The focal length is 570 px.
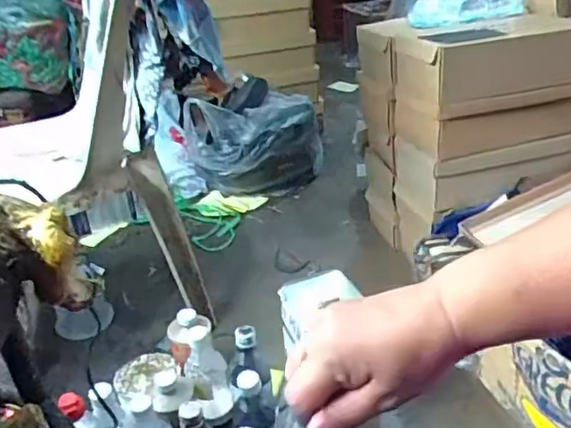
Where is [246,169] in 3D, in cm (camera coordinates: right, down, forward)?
(-10.9, -12.3, 158.8)

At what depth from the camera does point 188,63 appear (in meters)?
0.928

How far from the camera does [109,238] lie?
4.938 feet

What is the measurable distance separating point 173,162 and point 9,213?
4.028 feet

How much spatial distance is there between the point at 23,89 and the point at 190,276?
949mm

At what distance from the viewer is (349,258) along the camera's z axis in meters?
1.322

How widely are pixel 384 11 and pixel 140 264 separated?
74.55 inches

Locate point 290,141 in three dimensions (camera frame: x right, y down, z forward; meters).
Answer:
(0.015, -0.207, 1.644)

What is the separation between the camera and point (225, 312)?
1.163 meters

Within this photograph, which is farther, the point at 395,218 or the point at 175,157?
the point at 175,157

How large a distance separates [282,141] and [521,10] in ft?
2.249

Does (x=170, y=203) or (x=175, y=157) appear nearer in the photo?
(x=170, y=203)

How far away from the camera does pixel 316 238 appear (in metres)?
1.413

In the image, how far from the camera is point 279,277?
1.284 m

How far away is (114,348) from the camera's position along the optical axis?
1.176 m

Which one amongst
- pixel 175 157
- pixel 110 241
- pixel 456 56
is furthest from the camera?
pixel 175 157

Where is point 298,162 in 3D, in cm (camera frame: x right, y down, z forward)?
(3.8, -14.9, 166.8)

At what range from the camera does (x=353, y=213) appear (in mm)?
1418

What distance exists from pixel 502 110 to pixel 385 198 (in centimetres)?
33.9

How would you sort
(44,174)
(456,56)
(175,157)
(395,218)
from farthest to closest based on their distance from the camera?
(175,157) → (395,218) → (44,174) → (456,56)

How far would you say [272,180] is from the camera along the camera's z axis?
1632 mm

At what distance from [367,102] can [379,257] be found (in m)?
0.361

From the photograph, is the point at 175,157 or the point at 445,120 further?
the point at 175,157
